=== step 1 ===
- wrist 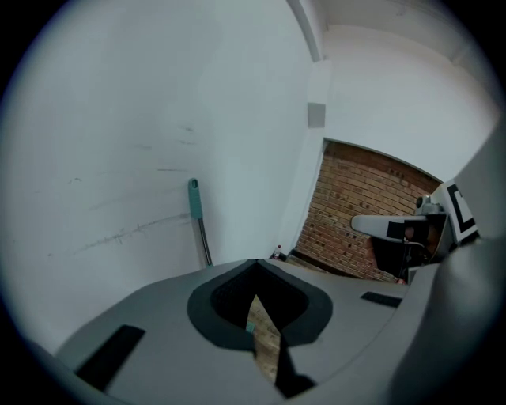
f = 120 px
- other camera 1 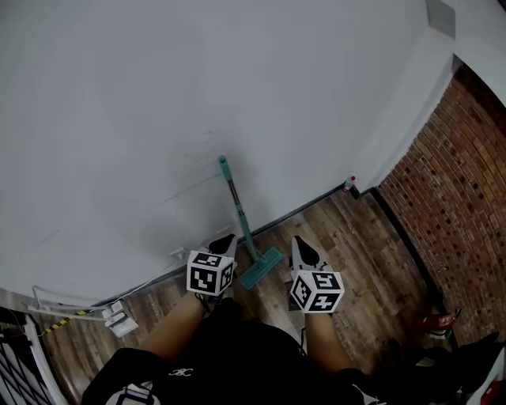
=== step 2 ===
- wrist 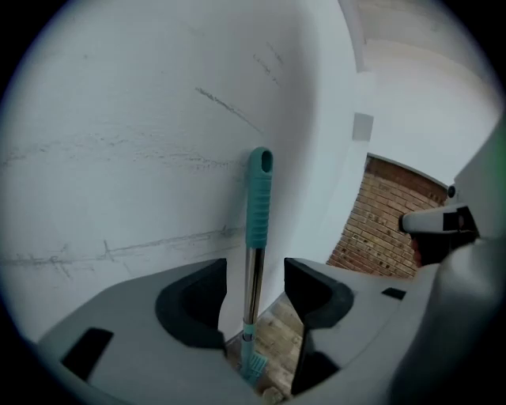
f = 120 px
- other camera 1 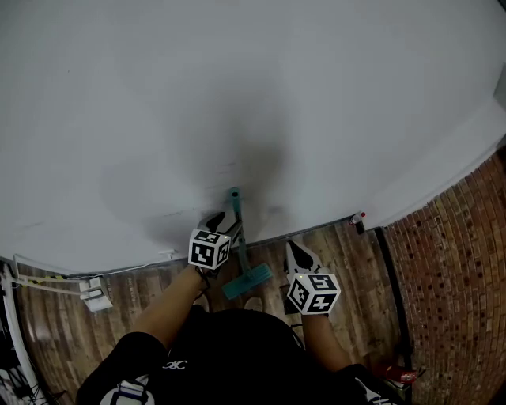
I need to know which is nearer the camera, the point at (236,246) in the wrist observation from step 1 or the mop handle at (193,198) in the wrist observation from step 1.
mop handle at (193,198) in the wrist observation from step 1

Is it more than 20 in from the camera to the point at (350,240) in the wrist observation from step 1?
Yes

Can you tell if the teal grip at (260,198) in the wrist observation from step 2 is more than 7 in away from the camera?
No

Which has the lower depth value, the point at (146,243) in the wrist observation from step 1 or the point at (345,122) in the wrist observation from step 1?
point at (146,243) in the wrist observation from step 1

